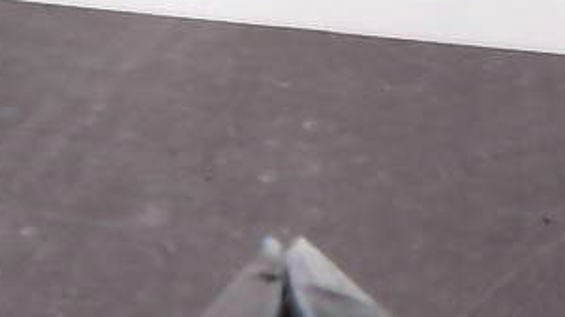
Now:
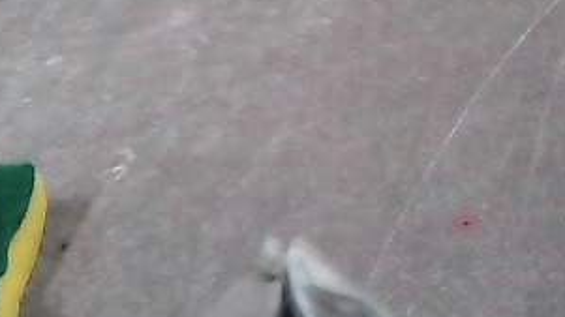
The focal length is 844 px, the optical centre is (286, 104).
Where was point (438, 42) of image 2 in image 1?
hidden
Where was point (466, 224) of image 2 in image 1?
out of view
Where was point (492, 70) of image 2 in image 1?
out of view
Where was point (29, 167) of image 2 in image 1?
out of view
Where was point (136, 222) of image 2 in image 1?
out of view
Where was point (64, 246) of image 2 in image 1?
out of view
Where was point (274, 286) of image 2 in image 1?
on the gripper
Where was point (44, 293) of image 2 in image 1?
out of view
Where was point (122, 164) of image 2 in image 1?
out of view
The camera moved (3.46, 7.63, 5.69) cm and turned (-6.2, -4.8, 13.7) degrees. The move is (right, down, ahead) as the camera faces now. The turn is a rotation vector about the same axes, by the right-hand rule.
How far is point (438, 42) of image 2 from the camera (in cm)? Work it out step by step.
Same point in image 1: hidden, so can't triangulate
Depth ≈ 40.8 cm
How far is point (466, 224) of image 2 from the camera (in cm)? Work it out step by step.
Same point in image 1: out of view, so can't triangulate
Depth ≈ 30.3 cm
